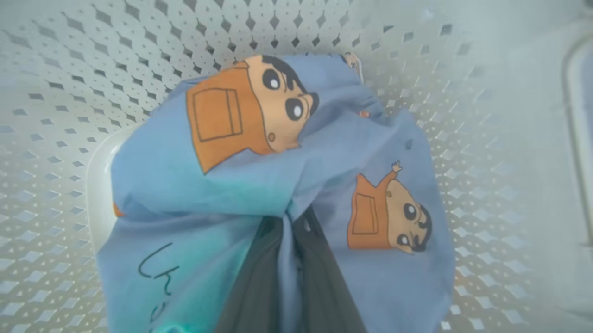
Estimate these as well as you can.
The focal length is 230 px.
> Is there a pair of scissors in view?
No, there are no scissors in view.
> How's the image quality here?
Hazy and low contrast, a bit soft
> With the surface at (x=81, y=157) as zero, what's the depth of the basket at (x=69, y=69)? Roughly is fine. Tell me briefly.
-47 mm.
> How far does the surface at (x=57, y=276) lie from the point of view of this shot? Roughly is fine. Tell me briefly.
About 136 mm from the camera.
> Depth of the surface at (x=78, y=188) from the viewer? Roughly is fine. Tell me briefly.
Around 150 mm.
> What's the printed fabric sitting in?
It's inside a white plastic basket with perforated walls.
